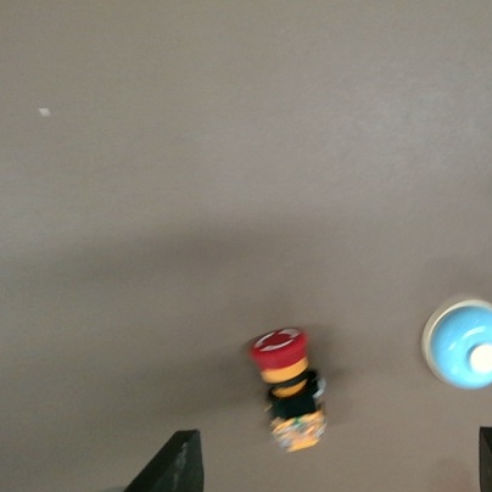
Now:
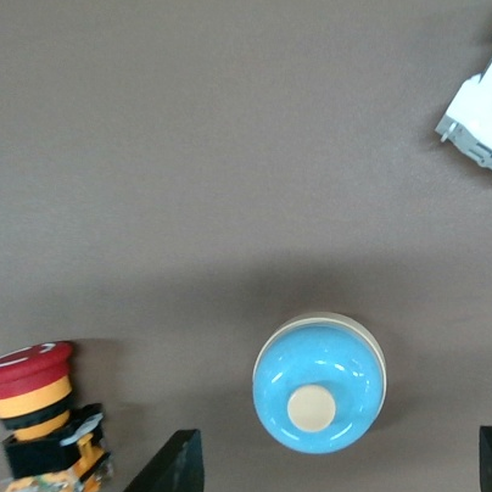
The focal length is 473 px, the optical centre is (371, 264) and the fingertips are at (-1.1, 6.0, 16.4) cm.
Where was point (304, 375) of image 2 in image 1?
[476, 338]
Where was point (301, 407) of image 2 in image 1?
[479, 357]
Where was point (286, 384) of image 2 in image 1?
[465, 345]
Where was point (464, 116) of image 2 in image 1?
out of view
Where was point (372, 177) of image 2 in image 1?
out of view
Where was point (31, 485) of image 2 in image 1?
[292, 424]
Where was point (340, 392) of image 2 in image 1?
out of view
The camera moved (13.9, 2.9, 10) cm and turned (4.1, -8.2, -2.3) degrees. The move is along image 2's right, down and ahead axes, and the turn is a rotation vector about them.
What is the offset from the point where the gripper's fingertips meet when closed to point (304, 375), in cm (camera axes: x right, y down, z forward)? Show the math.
Same point in image 1: (476, 338)
Lens distortion: small
Without the rotation = (476, 338) rotated by (-4.1, 8.2, 2.3) degrees = (548, 383)
Shift in x = 548 - 304 = 244 px
Pixels from centre = 548 - 371 = 177 px
Depth = (focal length * move right - pixels from centre * move ahead) / shift = (473 * 13.9 - 177 * 10) / 244 = (6574.7 - 1770) / 244 = 4804.7 / 244 = 19.7 cm
Right of the camera = (x - centre x) * depth / focal length = (304 - 371) * 19.7 / 473 = -2.8 cm
Down from the camera = (y - centre y) * depth / focal length = (375 - 264) * 19.7 / 473 = 4.6 cm
From the fingertips = (right, down, depth) - fingertips = (-2.8, 4.6, 19.7) - (-1.1, 6.0, 16.4) = (-1.7, -1.4, 3.3) cm
Is that point where the fingertips would close? no
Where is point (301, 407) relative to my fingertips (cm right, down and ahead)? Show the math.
Same point in image 1: (479, 357)
Lens distortion: small
Without the rotation = (479, 357) rotated by (-4.1, 8.2, 2.3) degrees = (551, 404)
Shift in x = 551 - 301 = 250 px
Pixels from centre = 551 - 371 = 180 px
Depth = (focal length * move right - pixels from centre * move ahead) / shift = (473 * 13.9 - 180 * 10) / 250 = (6574.7 - 1800) / 250 = 4774.7 / 250 = 19.1 cm
Right of the camera = (x - centre x) * depth / focal length = (301 - 371) * 19.1 / 473 = -2.8 cm
Down from the camera = (y - centre y) * depth / focal length = (407 - 264) * 19.1 / 473 = 5.8 cm
From the fingertips = (right, down, depth) - fingertips = (-2.8, 5.8, 19.1) - (-1.1, 6.0, 16.4) = (-1.7, -0.2, 2.7) cm
Is that point where the fingertips would close? no
